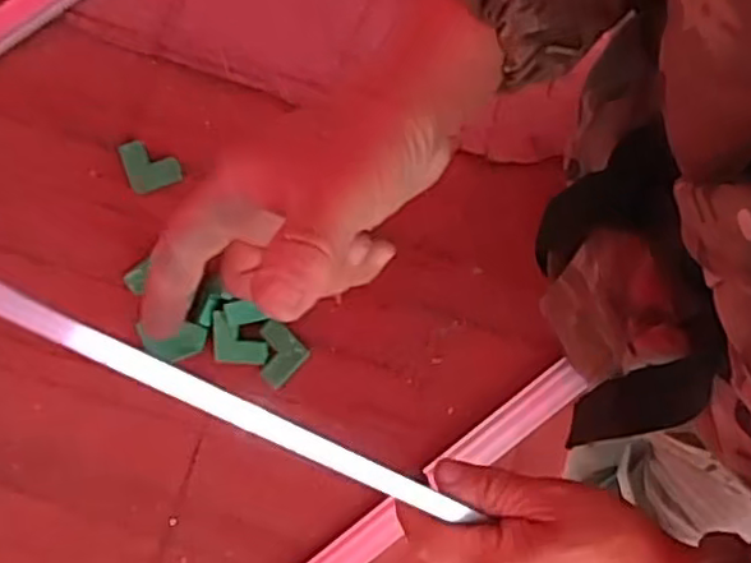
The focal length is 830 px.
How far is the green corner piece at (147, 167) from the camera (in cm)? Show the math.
Edge pixels: (134, 139), (154, 192)
Physical span ≈ 4.5 cm
Apparent span = √((154 - 134)² + (192 - 139)²) = 57 px
Distance = focal length · physical span / apparent span = 830 · 4.5 / 57 = 65.5 cm
